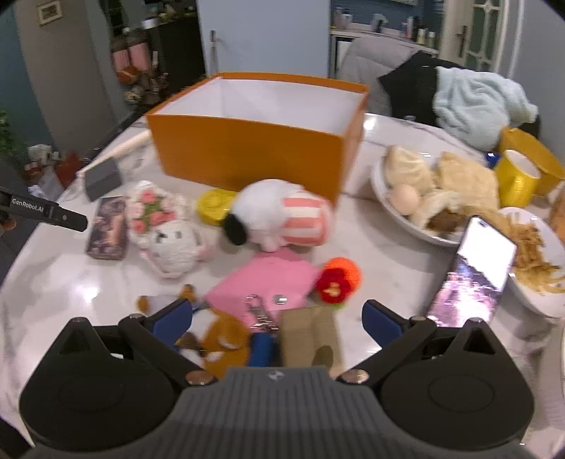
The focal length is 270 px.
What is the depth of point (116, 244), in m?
0.29
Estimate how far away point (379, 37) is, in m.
1.39
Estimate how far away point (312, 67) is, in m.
1.58
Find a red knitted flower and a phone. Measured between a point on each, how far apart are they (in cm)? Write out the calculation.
Red knitted flower: pixel (334, 289), depth ~ 23.0 cm
Phone: pixel (473, 284), depth ~ 22.0 cm
Gap across the image ~ 15.5 cm
Depth gap = 23.0 - 22.0 = 1.0 cm
Distance = sqrt(gap across the image**2 + depth gap**2) = sqrt(15.5**2 + 1.0**2) = 15.5 cm
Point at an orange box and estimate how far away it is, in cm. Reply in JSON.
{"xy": [232, 131], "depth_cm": 29.5}
